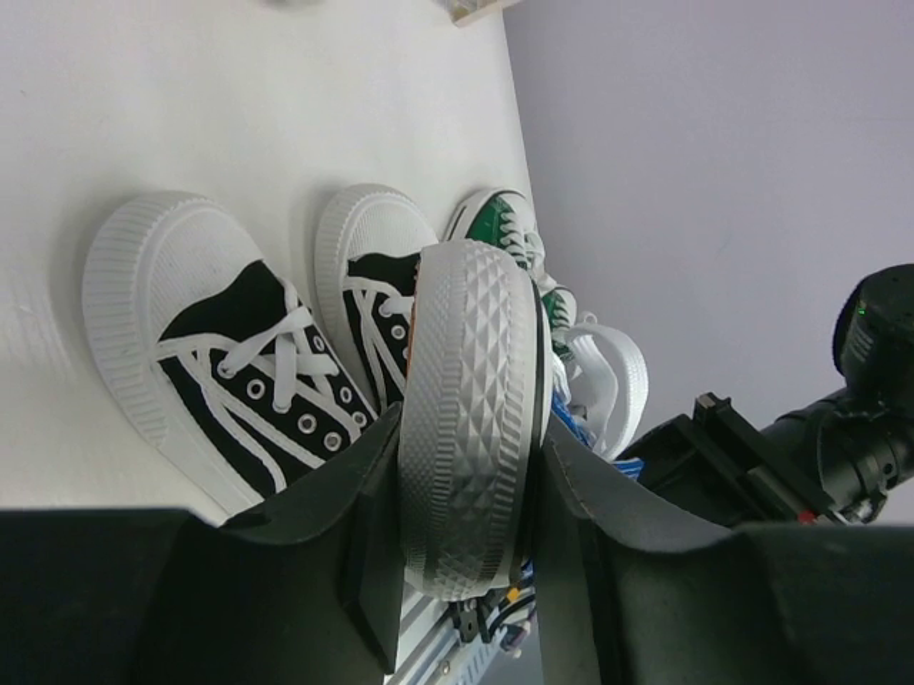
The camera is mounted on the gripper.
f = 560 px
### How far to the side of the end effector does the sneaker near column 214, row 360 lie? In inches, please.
My estimate is 4.5 in left.

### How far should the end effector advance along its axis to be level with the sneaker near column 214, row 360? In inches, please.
2.9 in.

